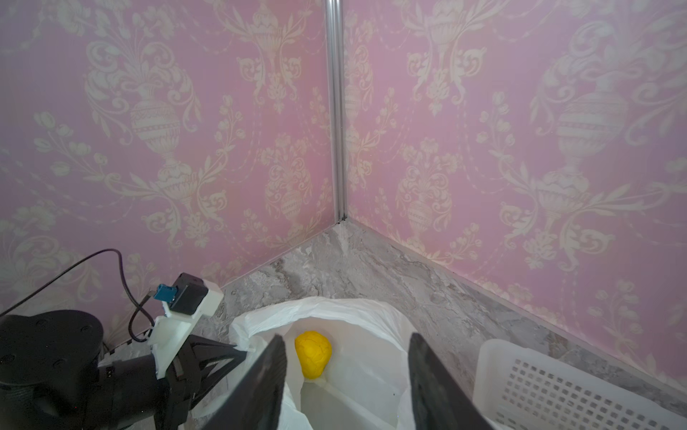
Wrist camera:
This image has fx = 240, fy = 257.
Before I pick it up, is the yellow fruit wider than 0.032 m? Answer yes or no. Yes
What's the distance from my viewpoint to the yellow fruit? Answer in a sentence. The distance between the lens and the yellow fruit is 0.437 m.
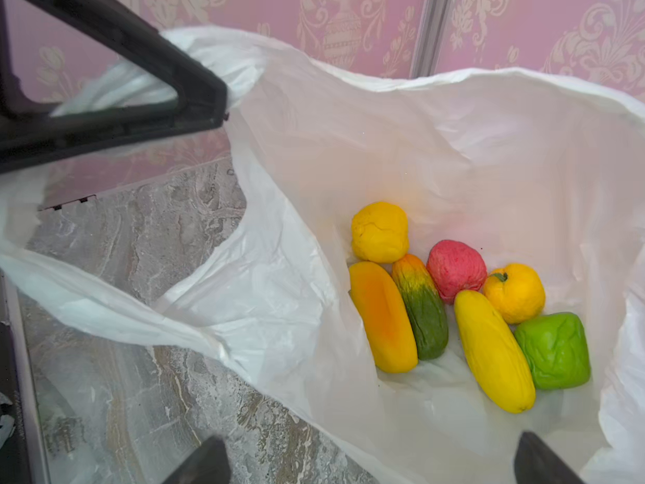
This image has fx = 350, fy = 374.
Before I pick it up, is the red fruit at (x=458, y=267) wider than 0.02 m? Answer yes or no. Yes
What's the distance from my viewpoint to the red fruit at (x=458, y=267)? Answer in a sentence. The distance between the lens and the red fruit at (x=458, y=267) is 0.400 m.
